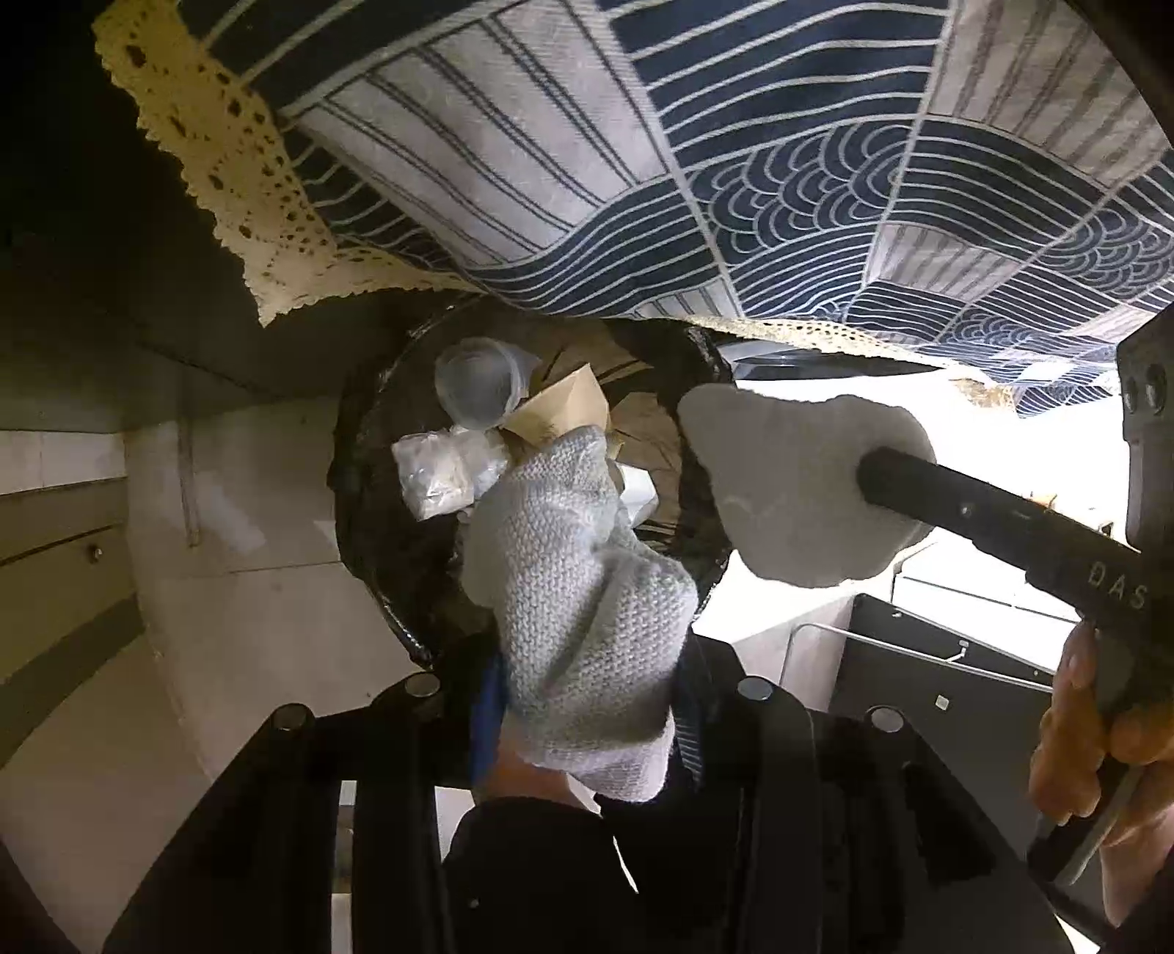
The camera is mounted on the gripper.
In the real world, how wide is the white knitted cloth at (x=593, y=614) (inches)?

Probably around 1.7 inches.

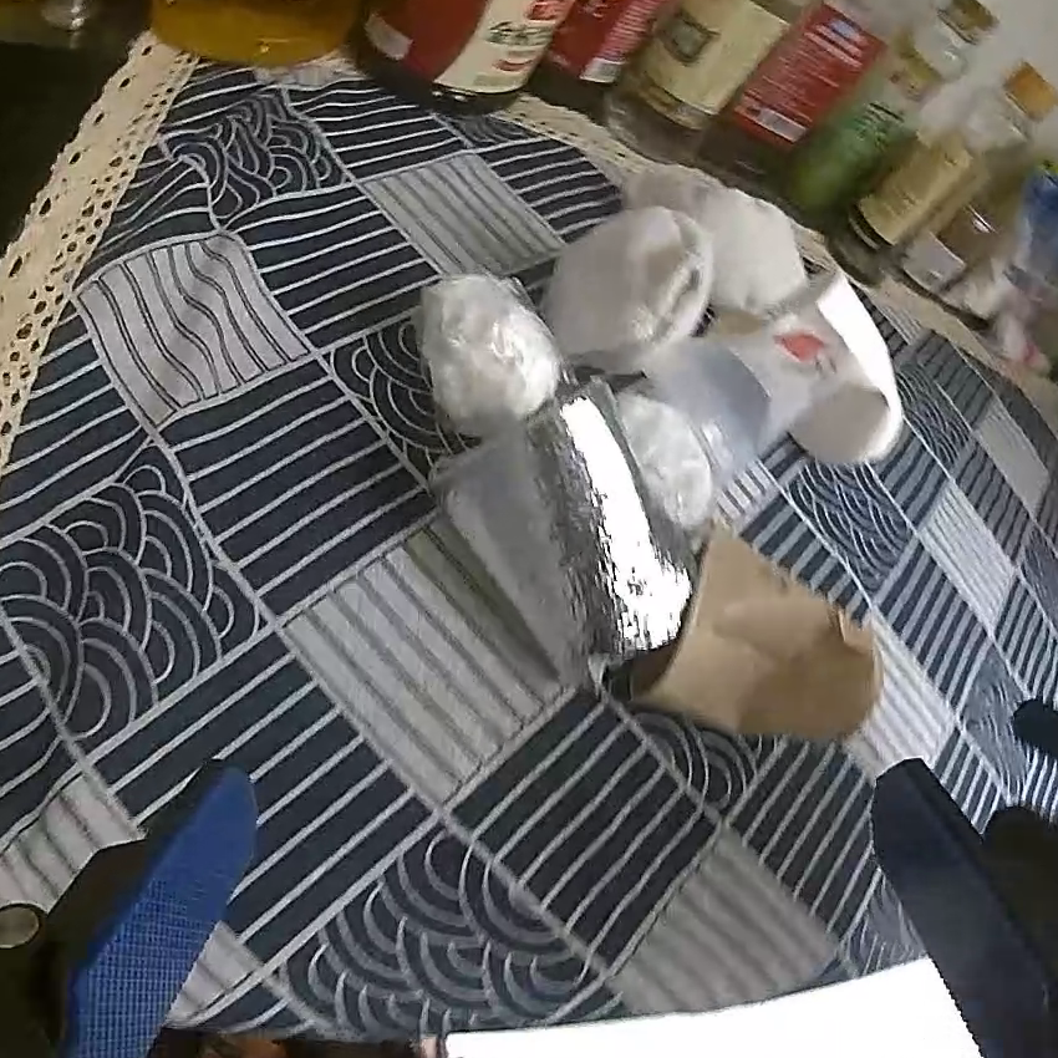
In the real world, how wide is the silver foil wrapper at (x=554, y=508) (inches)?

Probably around 2.1 inches.

